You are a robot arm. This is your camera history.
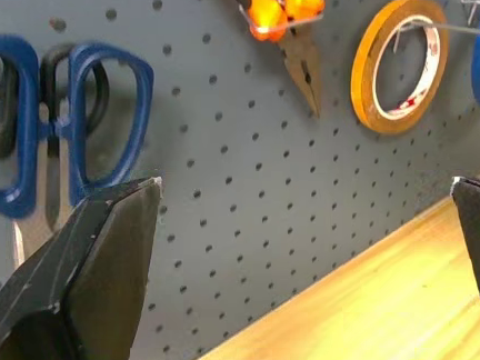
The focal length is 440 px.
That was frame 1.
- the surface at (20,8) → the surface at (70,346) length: 17.0 cm
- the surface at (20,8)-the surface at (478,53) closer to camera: The surface at (20,8)
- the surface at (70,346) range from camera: 6.6 cm
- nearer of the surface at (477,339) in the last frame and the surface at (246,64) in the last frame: The surface at (246,64) in the last frame
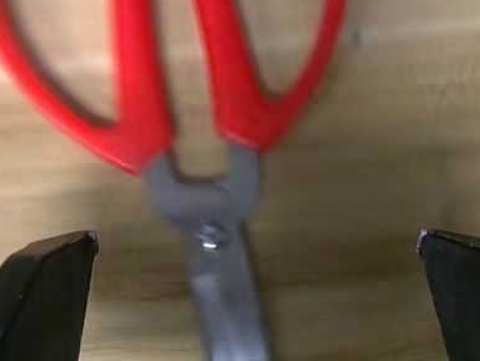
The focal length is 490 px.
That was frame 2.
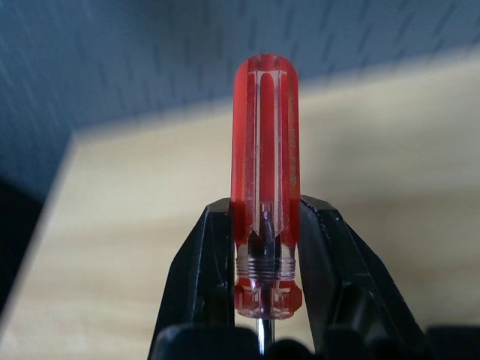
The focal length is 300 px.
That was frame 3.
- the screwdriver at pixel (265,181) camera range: 9.6 cm
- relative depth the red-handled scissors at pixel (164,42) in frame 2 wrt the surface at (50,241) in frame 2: 2.7 cm
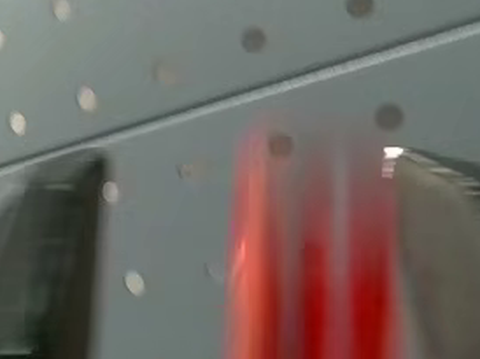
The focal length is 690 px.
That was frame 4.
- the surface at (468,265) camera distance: 8.1 cm
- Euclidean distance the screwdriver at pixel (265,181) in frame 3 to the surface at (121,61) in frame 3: 19.3 cm
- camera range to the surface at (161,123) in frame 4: 19.4 cm
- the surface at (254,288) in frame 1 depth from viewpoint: 36.3 cm
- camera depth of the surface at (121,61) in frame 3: 23.1 cm
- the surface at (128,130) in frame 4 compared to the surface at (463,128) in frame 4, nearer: The surface at (463,128) in frame 4
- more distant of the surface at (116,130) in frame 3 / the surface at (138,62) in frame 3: The surface at (116,130) in frame 3
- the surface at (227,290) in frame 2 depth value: 10.7 cm
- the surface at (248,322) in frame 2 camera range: 10.6 cm
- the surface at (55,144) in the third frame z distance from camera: 33.7 cm
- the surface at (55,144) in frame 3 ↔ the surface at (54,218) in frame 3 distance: 11.3 cm
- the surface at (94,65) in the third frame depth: 23.6 cm
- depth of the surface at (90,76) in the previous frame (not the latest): 24.6 cm
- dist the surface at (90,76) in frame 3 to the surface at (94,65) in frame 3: 1.3 cm
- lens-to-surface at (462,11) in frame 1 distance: 34.8 cm
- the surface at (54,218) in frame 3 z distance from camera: 26.6 cm
